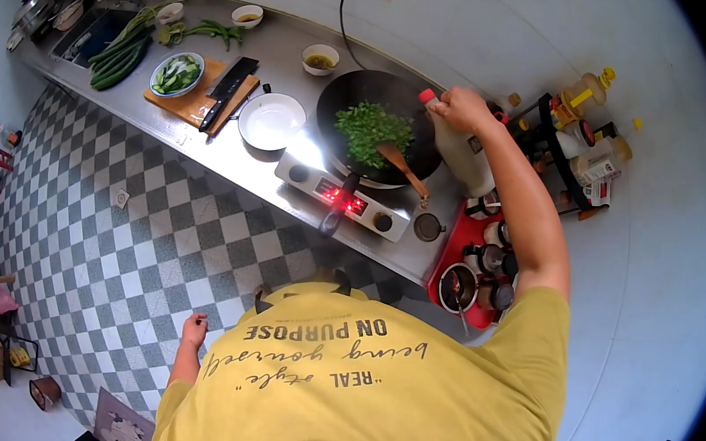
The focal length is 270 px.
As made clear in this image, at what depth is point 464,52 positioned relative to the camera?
636 millimetres

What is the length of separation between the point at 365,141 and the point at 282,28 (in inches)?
23.34

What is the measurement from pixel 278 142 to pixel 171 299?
113.3cm

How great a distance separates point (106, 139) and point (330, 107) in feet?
5.664

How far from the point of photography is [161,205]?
124.3 cm

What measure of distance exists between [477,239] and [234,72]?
2.888 feet

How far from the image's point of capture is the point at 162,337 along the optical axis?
1.127 metres

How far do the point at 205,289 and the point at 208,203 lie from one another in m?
0.459

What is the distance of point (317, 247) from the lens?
1.387m

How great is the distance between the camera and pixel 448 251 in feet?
2.342

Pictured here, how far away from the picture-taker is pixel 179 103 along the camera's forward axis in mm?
619

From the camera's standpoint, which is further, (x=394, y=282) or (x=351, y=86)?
(x=394, y=282)

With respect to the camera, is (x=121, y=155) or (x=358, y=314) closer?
(x=358, y=314)

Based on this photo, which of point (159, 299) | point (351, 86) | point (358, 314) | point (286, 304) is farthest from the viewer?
point (159, 299)

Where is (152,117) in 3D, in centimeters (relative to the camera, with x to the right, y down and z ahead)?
(-58.8, -31.8, 60.9)

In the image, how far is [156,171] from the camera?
4.121 ft

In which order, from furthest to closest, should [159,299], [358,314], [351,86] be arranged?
[159,299] → [351,86] → [358,314]

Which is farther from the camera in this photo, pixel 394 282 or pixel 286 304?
pixel 394 282

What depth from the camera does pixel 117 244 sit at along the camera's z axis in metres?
1.119

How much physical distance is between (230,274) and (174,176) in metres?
0.644

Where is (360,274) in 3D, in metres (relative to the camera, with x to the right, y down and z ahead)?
(0.040, 0.271, 1.368)

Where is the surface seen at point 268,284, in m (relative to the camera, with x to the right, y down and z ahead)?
(-0.429, 0.326, 1.314)

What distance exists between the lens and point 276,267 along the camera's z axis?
133.2 centimetres
